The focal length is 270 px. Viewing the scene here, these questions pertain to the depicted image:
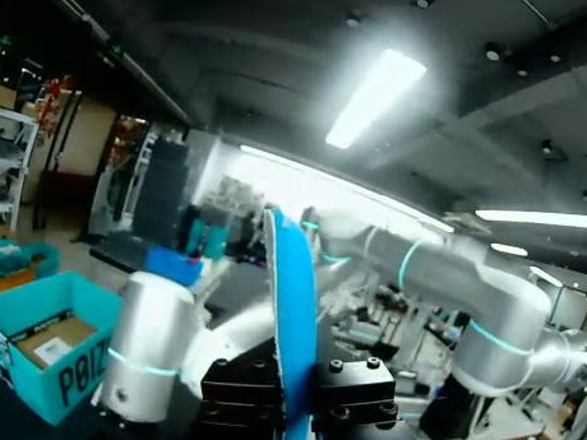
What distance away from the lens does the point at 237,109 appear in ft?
15.112

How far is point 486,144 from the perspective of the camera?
230.2 centimetres

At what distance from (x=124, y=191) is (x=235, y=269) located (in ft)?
9.133

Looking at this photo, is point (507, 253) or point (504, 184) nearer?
point (504, 184)

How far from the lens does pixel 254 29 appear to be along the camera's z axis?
7.519 feet

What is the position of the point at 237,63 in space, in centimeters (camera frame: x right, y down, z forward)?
(-73.5, -210.1, 310.9)

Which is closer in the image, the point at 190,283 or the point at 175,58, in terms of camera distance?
the point at 190,283

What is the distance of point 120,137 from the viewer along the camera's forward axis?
3.705 m

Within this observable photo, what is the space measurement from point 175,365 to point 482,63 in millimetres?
2578

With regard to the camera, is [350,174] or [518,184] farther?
[350,174]

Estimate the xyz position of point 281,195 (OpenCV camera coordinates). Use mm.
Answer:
(-219, -441, 4898)

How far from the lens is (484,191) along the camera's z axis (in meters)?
3.670

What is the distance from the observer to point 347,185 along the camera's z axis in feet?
16.198

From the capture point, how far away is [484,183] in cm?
339.9

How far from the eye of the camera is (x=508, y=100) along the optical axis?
4.648ft

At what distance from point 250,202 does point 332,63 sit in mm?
2740

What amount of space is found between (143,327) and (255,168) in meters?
4.821
